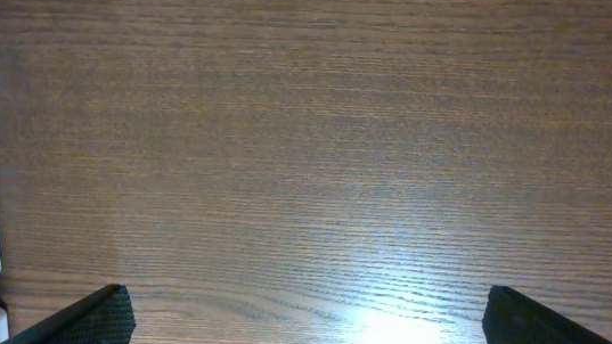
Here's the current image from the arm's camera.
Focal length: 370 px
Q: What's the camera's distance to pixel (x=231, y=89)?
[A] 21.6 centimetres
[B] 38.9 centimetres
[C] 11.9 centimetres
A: [A] 21.6 centimetres
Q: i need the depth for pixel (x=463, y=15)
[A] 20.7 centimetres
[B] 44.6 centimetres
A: [A] 20.7 centimetres
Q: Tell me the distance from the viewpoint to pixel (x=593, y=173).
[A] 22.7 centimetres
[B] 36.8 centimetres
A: [A] 22.7 centimetres
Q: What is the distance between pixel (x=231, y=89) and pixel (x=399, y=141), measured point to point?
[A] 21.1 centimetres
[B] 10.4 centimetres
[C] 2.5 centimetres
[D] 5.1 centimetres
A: [B] 10.4 centimetres
